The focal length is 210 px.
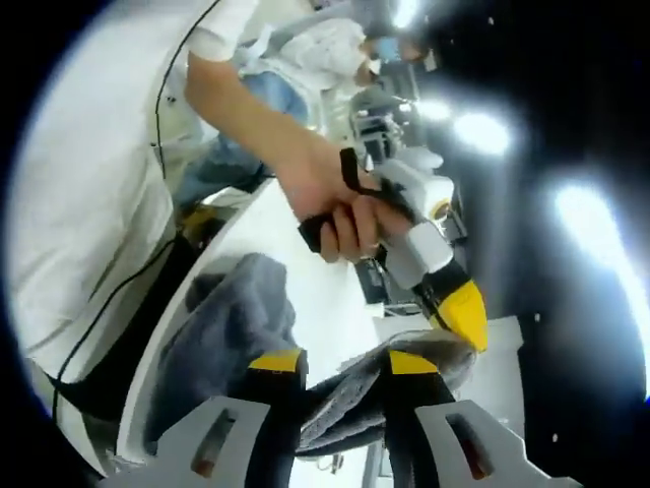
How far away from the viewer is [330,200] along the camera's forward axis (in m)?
0.203

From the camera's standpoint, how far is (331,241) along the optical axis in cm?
20.1

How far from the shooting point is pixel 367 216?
18.3cm

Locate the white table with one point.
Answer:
[330, 280]

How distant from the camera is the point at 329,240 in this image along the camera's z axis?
0.660 feet

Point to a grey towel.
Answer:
[229,336]

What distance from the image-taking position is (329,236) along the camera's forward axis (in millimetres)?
201

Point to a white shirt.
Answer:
(91, 184)
